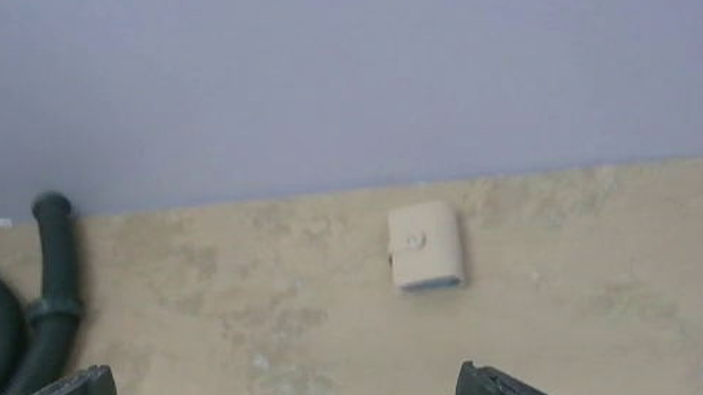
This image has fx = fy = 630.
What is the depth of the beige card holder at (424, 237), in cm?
65.7
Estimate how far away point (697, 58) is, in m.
0.57
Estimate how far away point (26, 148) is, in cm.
85.2
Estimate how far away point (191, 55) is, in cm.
67.6
